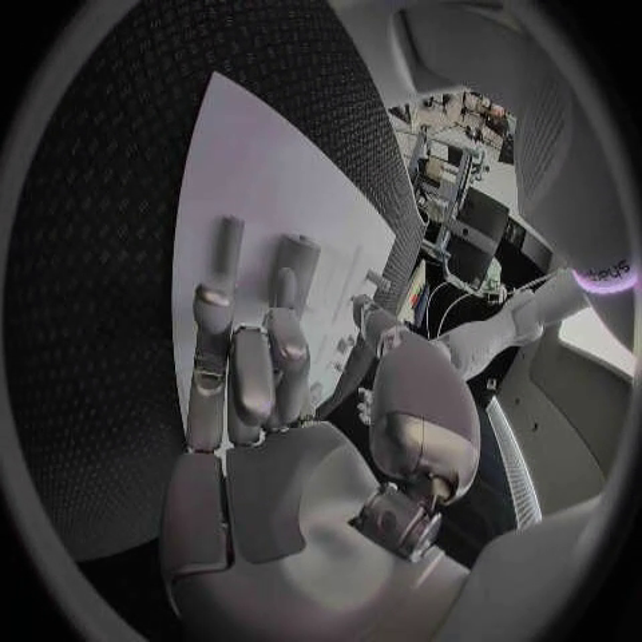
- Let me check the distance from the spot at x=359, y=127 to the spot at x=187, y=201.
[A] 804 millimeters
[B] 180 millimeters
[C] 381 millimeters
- B
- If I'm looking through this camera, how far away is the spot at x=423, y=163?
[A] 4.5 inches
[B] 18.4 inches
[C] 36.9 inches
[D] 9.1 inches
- C
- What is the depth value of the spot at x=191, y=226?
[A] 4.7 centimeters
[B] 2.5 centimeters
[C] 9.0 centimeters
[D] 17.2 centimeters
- C
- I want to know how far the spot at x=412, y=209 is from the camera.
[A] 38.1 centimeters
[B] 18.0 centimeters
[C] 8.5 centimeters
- A
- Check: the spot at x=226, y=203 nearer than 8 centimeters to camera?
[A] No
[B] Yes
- A
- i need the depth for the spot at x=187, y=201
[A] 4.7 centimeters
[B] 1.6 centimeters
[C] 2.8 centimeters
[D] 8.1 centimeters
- D
